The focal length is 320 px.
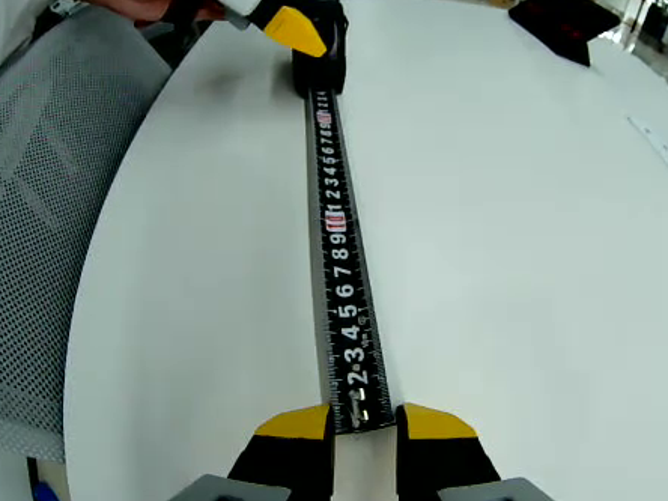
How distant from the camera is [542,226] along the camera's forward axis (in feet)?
0.547

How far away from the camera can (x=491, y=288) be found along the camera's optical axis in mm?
151

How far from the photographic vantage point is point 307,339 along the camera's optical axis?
145 mm

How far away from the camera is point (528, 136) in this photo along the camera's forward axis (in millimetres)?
210

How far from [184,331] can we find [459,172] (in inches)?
7.48

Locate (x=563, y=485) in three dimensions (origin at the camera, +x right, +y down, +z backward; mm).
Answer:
(108, 118, -93)

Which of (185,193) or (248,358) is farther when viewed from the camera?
(185,193)

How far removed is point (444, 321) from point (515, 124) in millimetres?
184

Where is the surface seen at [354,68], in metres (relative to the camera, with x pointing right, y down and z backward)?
(0.017, -0.186, -0.287)

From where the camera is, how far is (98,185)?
233 mm

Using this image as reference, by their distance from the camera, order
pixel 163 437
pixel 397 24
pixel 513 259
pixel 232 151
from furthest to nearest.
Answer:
pixel 397 24 > pixel 232 151 > pixel 513 259 > pixel 163 437

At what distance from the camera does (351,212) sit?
175mm

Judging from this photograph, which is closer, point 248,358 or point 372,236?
point 248,358

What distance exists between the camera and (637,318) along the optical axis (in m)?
0.128

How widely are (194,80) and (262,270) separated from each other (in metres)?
0.283

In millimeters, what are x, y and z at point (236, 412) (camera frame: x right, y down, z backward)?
(-46, 74, -129)

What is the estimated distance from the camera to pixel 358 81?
270mm

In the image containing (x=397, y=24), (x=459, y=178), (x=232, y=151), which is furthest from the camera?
(x=397, y=24)

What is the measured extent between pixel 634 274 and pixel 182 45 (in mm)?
1492

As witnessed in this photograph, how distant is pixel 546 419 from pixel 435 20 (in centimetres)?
52.5

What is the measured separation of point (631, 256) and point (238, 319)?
0.835 ft

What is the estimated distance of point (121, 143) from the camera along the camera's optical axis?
26.6cm

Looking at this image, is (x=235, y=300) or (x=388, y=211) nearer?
(x=235, y=300)
